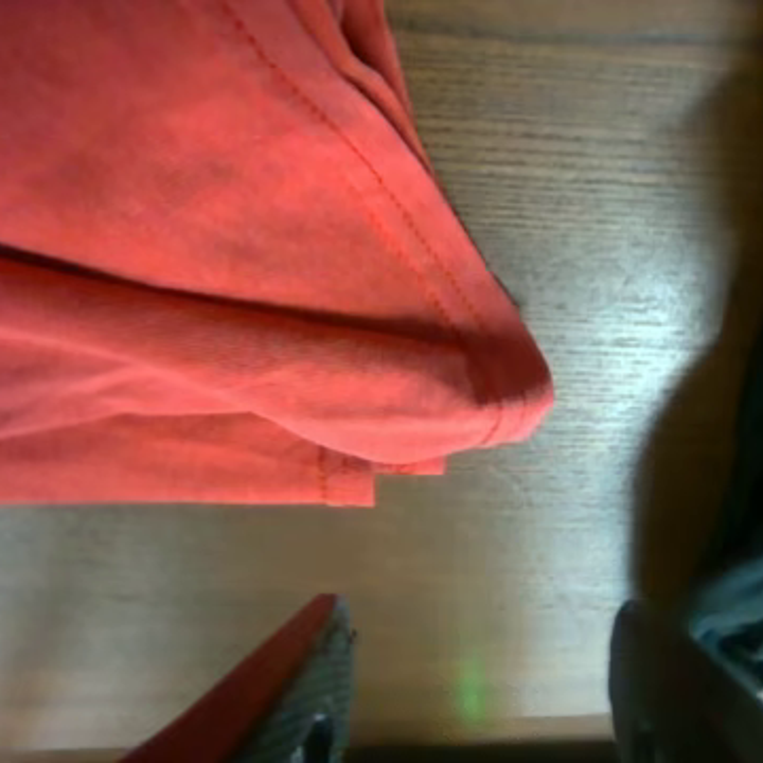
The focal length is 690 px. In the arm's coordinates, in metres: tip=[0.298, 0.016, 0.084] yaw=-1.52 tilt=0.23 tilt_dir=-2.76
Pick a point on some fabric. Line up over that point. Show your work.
Fabric: at (157, 304)
Where the gripper would land: (454, 319)
Offset right in the image ≈ -0.066 m
Offset up in the image ≈ 0.008 m
Image right, in the arm's axes = (cos(yaw), sin(yaw)) = (cos(-1.52), sin(-1.52)) = (0.051, -0.999)
Image up, in the arm's axes = (-sin(yaw), cos(yaw)) = (0.999, 0.051)
Move = offset right × image right + offset up × image up = -0.066 × (0.051, -0.999) + 0.008 × (0.999, 0.051) = (0.005, 0.066) m
Target = tip + move = (0.298, 0.016) + (0.005, 0.066) = (0.303, 0.082) m
Distance to move = √(0.005² + 0.066²) = 0.066 m
Lined up before the move (within 0.02 m)? 0.066 ≥ 0.02, so no
